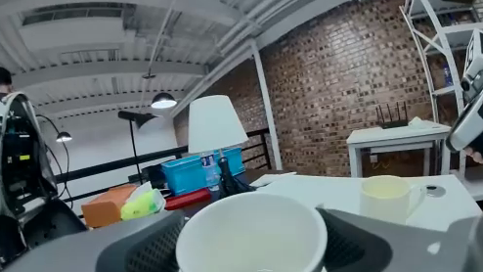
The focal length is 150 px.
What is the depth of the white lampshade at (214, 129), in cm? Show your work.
Physical size: about 16.8 cm
Opposite edges: (207, 97), (219, 148)
Apparent size = sqrt((219 - 207)^2 + (148 - 97)^2) = 52 px
Depth = focal length * physical size / apparent size = 150 * 16.8 / 52 = 48.5 cm
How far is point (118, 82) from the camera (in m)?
3.049
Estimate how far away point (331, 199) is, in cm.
34.5
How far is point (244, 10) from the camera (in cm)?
202.4
